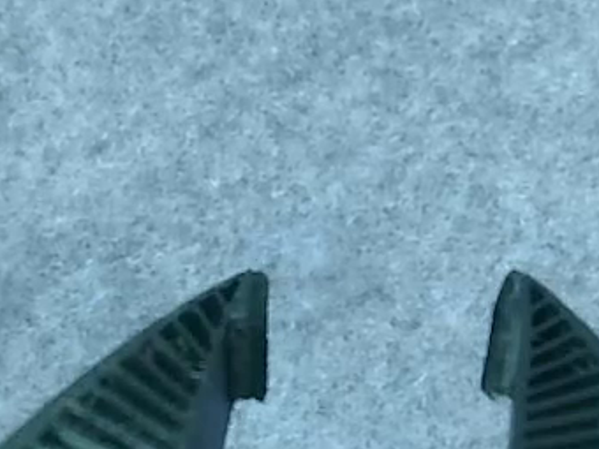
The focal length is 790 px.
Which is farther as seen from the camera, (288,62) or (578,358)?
(288,62)

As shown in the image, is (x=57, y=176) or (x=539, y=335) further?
(x=57, y=176)

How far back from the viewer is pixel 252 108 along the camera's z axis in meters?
0.163

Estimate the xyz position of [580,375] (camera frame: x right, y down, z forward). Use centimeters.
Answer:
(3.6, 1.9, 10.4)

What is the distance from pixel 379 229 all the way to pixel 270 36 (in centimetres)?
4.6

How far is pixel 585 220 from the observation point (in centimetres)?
16.3

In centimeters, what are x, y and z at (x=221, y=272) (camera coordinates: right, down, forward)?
(-1.7, 1.0, 17.1)

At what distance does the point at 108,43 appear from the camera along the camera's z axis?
163 millimetres

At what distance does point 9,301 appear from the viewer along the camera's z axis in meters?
0.176

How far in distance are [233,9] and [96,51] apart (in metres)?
0.030

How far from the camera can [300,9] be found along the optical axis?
15.8cm

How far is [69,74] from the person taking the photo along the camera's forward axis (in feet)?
0.540

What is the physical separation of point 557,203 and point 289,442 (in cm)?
7.7

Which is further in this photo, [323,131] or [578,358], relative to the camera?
[323,131]

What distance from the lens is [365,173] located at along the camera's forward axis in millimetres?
164

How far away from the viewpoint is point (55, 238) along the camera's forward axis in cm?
17.2

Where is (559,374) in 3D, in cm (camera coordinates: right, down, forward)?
(3.4, 1.9, 10.5)

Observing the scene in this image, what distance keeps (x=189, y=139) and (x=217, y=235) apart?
0.069 ft

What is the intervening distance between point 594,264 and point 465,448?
0.047m

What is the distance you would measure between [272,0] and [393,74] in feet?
0.095

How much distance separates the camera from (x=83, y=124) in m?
0.167
